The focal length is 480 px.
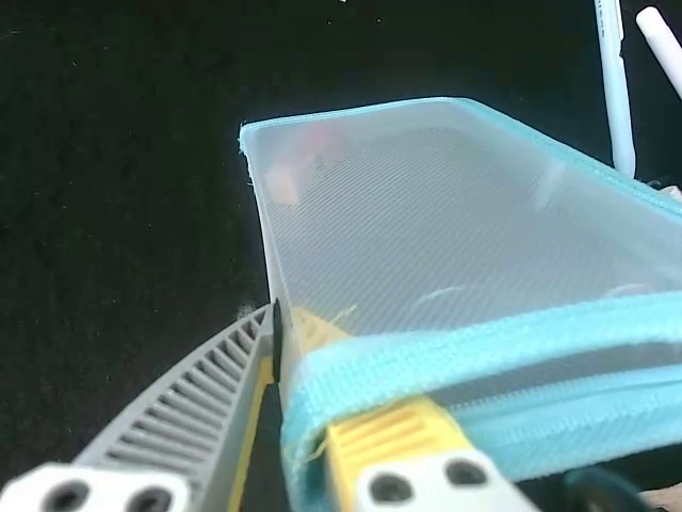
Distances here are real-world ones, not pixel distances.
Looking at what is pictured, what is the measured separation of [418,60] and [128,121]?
0.550 ft

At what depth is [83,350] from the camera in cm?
26.5

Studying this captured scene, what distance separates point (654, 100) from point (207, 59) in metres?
0.259

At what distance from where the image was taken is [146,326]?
265mm

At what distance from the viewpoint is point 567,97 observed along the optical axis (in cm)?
28.0

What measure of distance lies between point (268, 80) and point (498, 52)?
0.133m

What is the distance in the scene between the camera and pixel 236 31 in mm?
277

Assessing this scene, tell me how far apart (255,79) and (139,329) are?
0.153 metres

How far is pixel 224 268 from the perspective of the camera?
26.7cm

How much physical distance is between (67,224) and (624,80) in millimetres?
325

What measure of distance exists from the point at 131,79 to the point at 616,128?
0.908 feet

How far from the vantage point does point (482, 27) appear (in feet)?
0.921

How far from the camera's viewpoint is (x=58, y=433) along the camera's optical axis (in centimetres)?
26.3

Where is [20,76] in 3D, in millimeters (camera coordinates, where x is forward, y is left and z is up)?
(274, 174, 98)

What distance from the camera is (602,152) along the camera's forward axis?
0.279 metres

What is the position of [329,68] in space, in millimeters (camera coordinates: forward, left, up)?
(277, -1, 103)

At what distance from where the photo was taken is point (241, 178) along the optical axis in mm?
271

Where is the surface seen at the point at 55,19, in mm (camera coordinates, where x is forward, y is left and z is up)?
(277, 156, 131)
